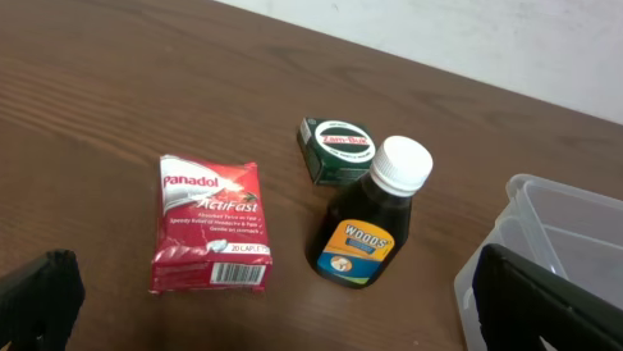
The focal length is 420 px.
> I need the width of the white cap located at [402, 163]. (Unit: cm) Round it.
About 3 cm.
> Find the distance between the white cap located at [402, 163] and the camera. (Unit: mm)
About 223 mm.
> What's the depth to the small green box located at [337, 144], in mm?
About 361 mm.
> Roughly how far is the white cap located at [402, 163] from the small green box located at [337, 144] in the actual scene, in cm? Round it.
About 14 cm.
